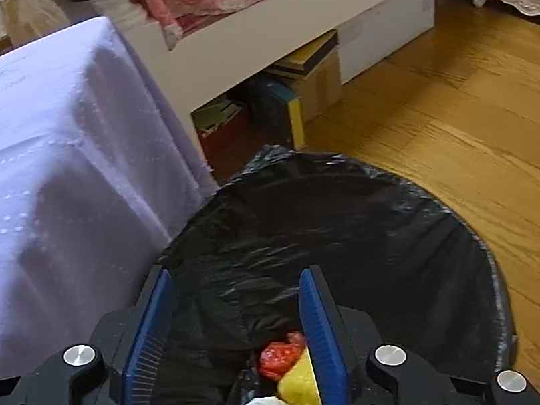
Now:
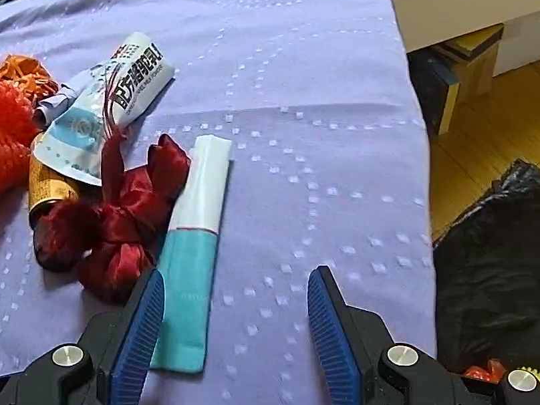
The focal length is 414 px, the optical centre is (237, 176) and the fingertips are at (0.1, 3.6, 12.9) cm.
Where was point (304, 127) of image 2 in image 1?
out of view
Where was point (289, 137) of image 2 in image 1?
out of view
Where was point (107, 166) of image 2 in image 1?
out of view
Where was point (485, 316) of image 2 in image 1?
[268, 294]
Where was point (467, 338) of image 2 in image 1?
[253, 317]
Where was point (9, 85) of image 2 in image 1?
out of view
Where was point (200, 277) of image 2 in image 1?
out of view
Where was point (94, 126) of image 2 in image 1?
out of view
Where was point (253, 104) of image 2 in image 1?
out of view
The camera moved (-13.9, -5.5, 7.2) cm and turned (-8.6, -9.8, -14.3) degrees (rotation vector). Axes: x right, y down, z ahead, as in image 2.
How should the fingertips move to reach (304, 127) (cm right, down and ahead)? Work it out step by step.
In image 1: out of view, so can't triangulate
Depth by eye ≈ 18.0 cm
Right of the camera = (x - centre x) * depth / focal length = (304 - 237) * 18.0 / 414 = 2.9 cm
Down from the camera = (y - centre y) * depth / focal length = (127 - 176) * 18.0 / 414 = -2.1 cm
From the fingertips = (right, down, depth) - fingertips = (2.9, -2.1, 18.0) - (0.1, 3.6, 12.9) = (2.8, -5.7, 5.1) cm
Between the fingers? no
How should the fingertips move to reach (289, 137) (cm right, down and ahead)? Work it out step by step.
In image 1: out of view, so can't triangulate
Depth by eye ≈ 17.7 cm
Right of the camera = (x - centre x) * depth / focal length = (289 - 237) * 17.7 / 414 = 2.2 cm
Down from the camera = (y - centre y) * depth / focal length = (137 - 176) * 17.7 / 414 = -1.7 cm
From the fingertips = (right, down, depth) - fingertips = (2.2, -1.7, 17.7) - (0.1, 3.6, 12.9) = (2.1, -5.3, 4.8) cm
Between the fingers? no
